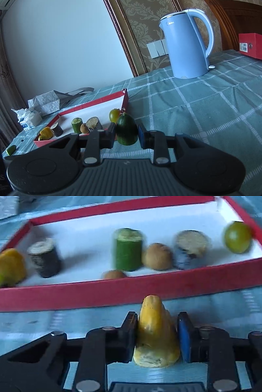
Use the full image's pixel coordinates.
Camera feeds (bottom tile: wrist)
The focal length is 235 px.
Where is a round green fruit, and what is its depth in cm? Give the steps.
Location: (237, 237)
Edges: (238, 221), (238, 253)
Span in the image = 253 - 221 = 32 px
Real span: about 3.5 cm
Distance from the camera = focal length * real span / span in the image = 235 * 3.5 / 32 = 25.7 cm
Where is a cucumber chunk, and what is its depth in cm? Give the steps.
Location: (127, 249)
Edges: (127, 271), (128, 228)
Span in the image = sqrt((128 - 127)^2 + (271 - 228)^2) = 43 px
Real span: about 4.8 cm
Distance from the camera = focal length * real span / span in the image = 235 * 4.8 / 43 = 26.2 cm
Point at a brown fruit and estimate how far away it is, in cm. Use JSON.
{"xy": [158, 257], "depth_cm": 23.4}
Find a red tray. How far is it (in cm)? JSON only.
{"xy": [129, 295], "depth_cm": 20.0}
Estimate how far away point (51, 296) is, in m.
0.194
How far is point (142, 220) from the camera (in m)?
0.349
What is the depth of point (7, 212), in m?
0.446
